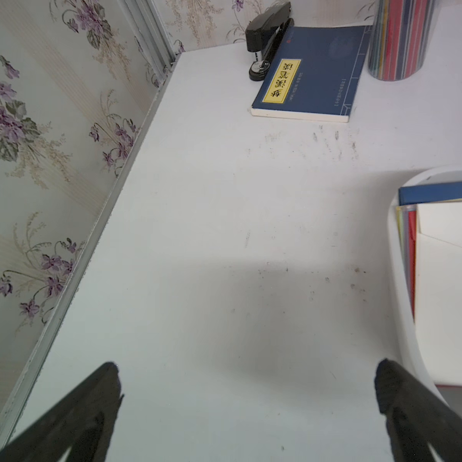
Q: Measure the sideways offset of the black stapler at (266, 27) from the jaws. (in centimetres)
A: Approximately 1.9 centimetres to the right.
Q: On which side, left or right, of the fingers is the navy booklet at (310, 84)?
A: For the navy booklet at (310, 84), it's right.
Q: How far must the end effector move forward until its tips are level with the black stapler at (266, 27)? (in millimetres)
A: Roughly 377 millimetres ahead of the tips.
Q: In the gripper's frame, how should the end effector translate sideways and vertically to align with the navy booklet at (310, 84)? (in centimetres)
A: Move 7.6 centimetres to the right and 9.2 centimetres up.
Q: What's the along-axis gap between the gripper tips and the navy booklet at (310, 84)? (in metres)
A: Estimated 0.331 metres.
